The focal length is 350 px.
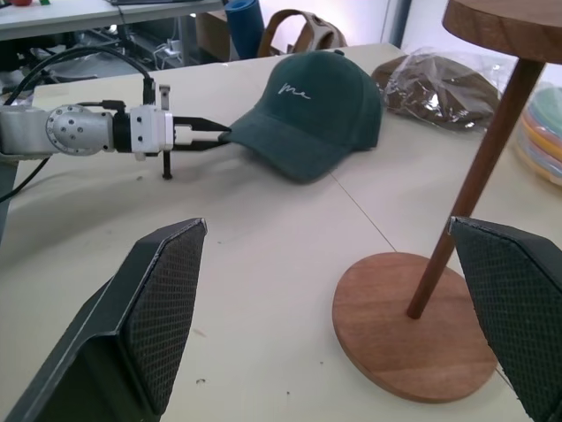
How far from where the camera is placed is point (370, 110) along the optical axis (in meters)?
0.515

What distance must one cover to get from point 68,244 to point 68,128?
0.125 metres

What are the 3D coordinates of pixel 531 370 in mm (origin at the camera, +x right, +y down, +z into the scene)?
(51, 32, 71)

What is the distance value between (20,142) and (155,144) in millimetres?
137

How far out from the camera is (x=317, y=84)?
47.7 centimetres

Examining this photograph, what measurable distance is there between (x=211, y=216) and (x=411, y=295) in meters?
0.233

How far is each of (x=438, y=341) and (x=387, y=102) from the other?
0.441 m

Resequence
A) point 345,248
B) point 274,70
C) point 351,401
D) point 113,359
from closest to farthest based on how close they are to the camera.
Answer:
point 113,359, point 351,401, point 345,248, point 274,70

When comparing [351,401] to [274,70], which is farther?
[274,70]

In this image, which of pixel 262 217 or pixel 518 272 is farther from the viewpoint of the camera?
pixel 262 217

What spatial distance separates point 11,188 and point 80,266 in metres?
0.179

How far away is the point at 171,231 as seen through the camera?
84 millimetres

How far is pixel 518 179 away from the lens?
50.9cm

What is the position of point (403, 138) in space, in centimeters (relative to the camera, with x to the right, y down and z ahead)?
(19.8, -11.8, 56.8)

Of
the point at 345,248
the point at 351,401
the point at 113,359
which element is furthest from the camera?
the point at 345,248

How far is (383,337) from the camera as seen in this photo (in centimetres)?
29.9

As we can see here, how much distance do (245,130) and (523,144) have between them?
0.381 m

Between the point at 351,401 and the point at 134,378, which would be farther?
the point at 351,401

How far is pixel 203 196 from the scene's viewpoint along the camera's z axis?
43.7cm

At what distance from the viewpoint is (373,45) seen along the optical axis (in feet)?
2.780

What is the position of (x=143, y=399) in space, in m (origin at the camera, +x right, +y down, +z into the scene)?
(-0.026, 0.035, 0.064)

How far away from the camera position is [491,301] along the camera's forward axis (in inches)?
3.31

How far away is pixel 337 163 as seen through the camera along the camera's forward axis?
1.682 feet
